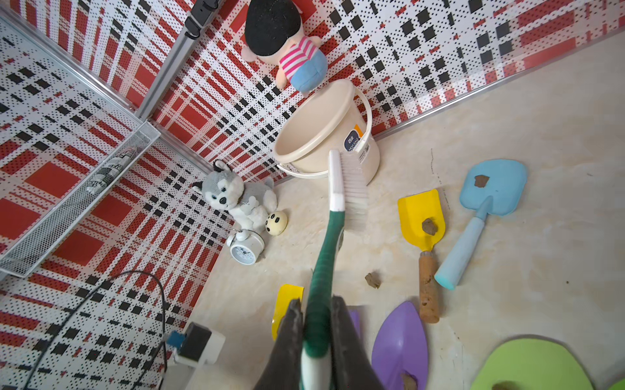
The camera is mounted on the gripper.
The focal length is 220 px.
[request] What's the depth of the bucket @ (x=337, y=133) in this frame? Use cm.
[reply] 39.9
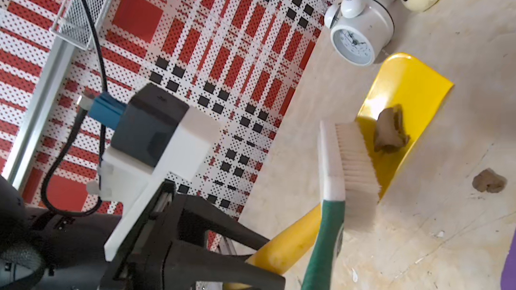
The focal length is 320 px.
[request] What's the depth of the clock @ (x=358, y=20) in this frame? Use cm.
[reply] 42.6
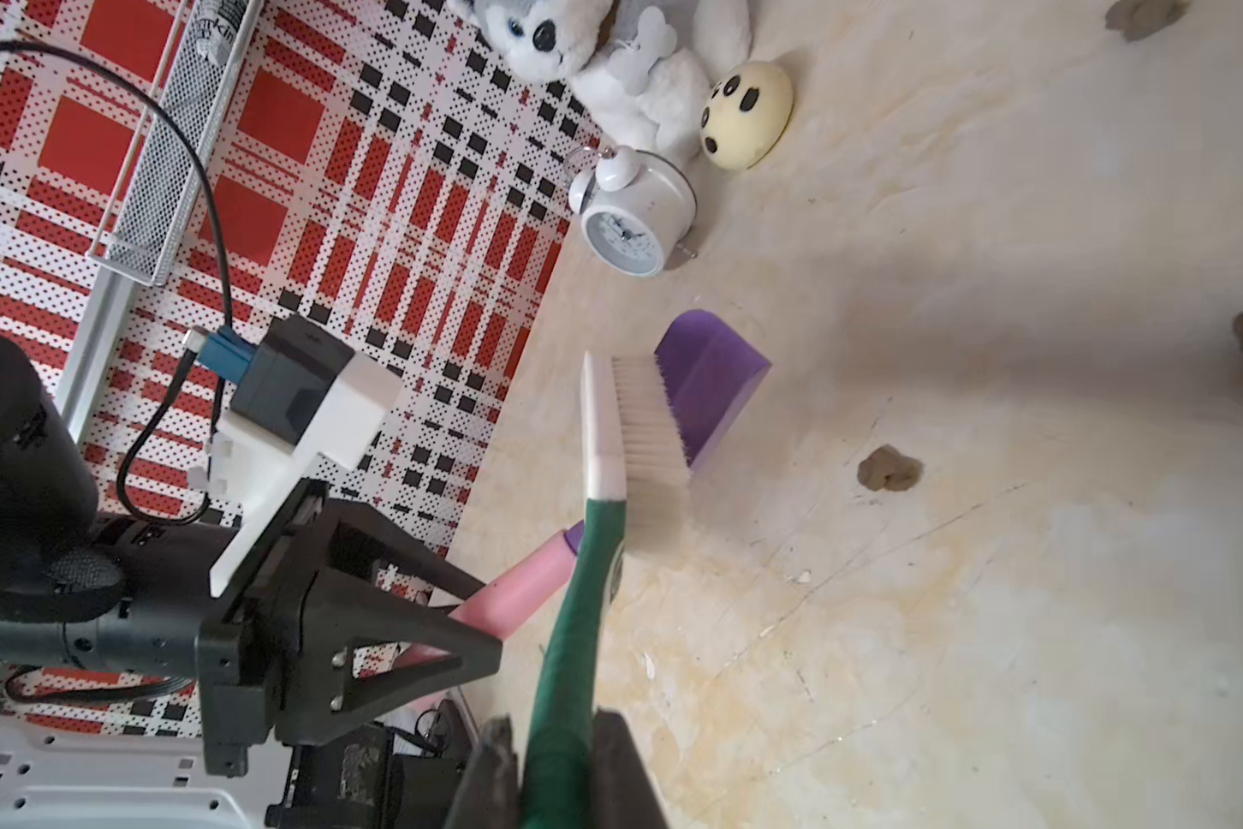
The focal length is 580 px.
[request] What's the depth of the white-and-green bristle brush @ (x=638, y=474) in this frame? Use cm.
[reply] 15.6
